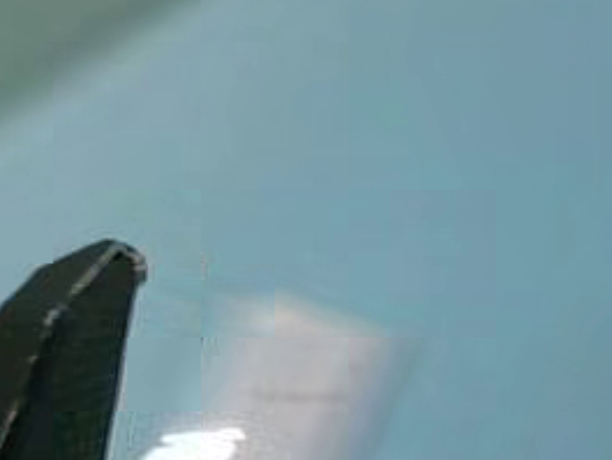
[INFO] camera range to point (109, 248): 106 millimetres
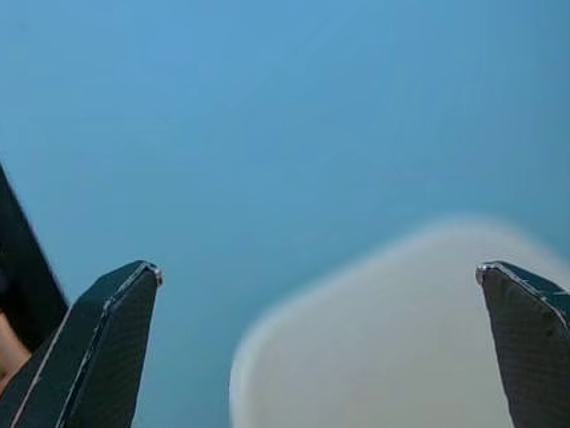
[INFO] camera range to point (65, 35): 347 millimetres
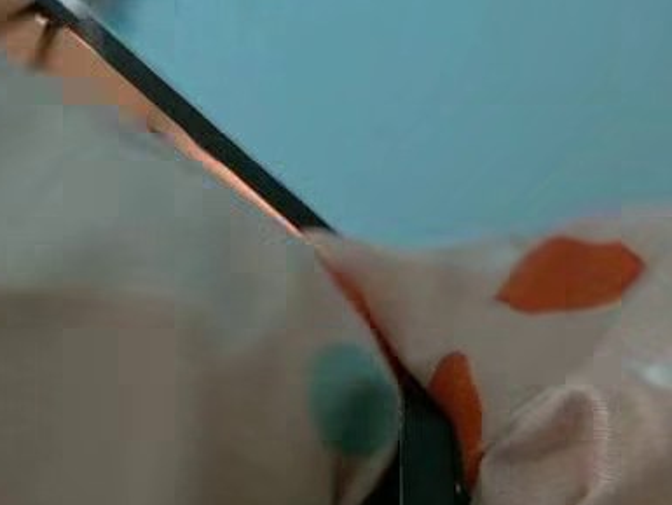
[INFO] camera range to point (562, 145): 427 millimetres
